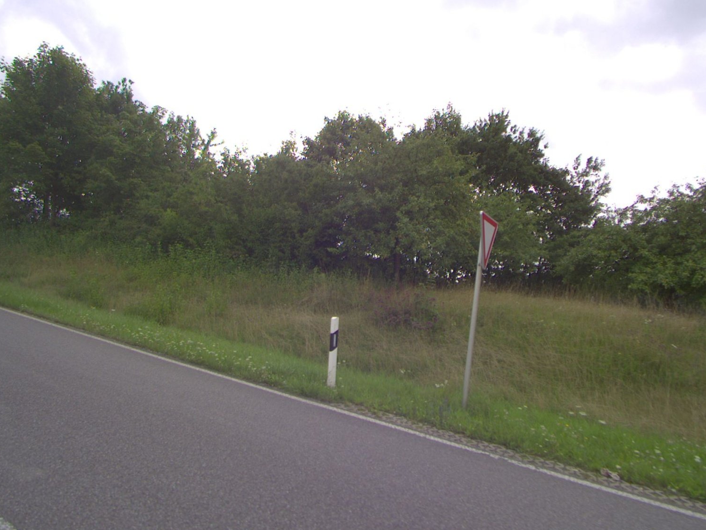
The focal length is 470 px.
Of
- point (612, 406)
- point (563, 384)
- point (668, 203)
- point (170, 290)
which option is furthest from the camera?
point (668, 203)

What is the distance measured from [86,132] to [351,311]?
17711mm

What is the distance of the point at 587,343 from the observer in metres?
10.4

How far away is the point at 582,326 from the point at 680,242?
384 inches

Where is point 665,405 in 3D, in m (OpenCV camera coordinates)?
(5.94, 2.57, 8.76)

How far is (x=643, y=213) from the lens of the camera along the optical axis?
807 inches

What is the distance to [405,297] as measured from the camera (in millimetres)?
12242

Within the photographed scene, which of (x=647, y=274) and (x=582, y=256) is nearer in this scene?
(x=647, y=274)

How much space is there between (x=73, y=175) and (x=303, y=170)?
12075mm

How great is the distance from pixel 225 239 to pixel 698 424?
15.2 meters

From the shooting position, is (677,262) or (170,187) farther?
(170,187)

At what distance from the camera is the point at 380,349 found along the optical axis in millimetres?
10350

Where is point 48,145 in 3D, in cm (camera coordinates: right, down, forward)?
(-1605, -603, 2474)

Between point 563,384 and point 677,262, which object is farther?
point 677,262

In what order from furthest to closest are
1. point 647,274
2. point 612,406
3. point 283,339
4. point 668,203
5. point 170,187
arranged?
1. point 170,187
2. point 668,203
3. point 647,274
4. point 283,339
5. point 612,406

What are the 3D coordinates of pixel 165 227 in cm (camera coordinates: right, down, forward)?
(-757, -144, 1883)

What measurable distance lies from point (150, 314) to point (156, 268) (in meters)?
5.60

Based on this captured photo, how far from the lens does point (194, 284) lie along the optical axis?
16.1m

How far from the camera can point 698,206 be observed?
1754 centimetres

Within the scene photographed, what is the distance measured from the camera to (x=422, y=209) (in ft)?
54.7

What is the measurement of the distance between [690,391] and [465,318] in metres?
4.84

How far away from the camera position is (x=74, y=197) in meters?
25.5

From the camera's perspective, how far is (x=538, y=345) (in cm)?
1059
